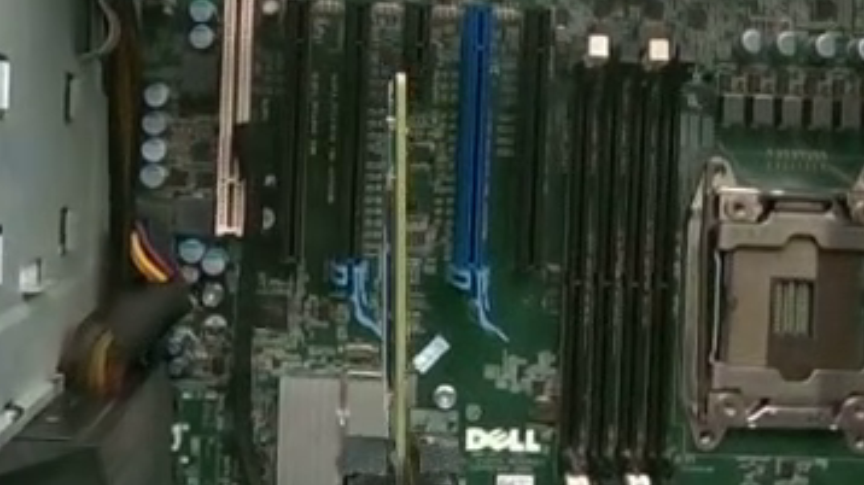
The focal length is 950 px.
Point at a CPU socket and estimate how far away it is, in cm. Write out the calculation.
Position in the image: (790, 269)
Edge pixels: (787, 430), (794, 192)
Size in pixels = √((794 − 787)² + (430 − 192)²) = 238 px
Physical size ≈ 8.3 cm
Distance from the camera = focal length × physical size ÷ size in pixels = 950 × 8.3 ÷ 238 = 33.1 cm
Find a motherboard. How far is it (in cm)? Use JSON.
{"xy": [715, 271], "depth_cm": 33.0}
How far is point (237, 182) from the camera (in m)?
0.316
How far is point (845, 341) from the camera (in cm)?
33.2
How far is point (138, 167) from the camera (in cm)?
32.8
